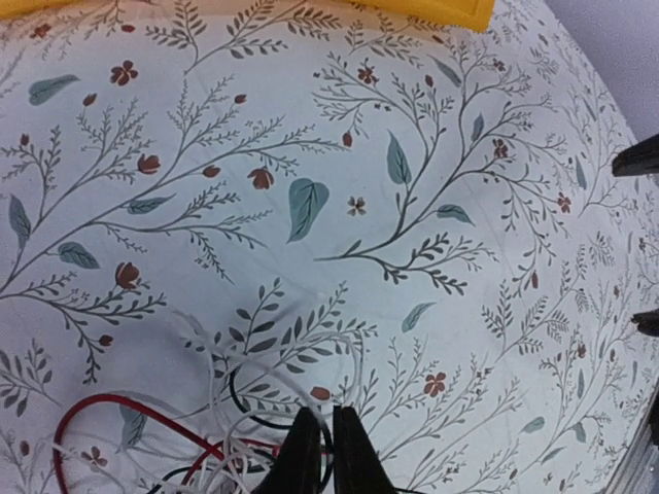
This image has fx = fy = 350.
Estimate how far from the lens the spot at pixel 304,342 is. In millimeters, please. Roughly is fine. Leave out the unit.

154

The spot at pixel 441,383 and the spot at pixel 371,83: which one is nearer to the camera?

spot at pixel 441,383

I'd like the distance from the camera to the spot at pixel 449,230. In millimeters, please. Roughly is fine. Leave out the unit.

191

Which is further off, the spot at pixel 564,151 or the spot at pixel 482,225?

spot at pixel 564,151

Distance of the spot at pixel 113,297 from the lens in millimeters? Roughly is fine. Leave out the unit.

133

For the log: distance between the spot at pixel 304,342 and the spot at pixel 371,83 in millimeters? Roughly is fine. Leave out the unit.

152

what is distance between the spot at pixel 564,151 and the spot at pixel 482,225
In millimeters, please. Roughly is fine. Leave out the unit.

140

